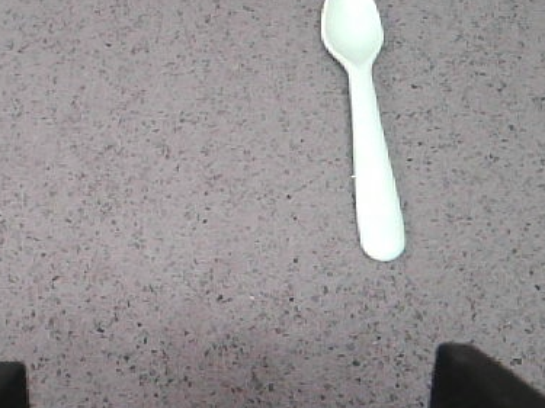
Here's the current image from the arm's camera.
Please estimate how far the spoon at pixel x=350, y=23 lies ahead of the gripper tips along its pointing axis. I need it in centimetres. A rough figure will do. Return JSON. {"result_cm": 29}
Determine whether the gripper is lined up with the spoon at pixel x=350, y=23 to a tolerance of 3 cm. Return JSON. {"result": false}
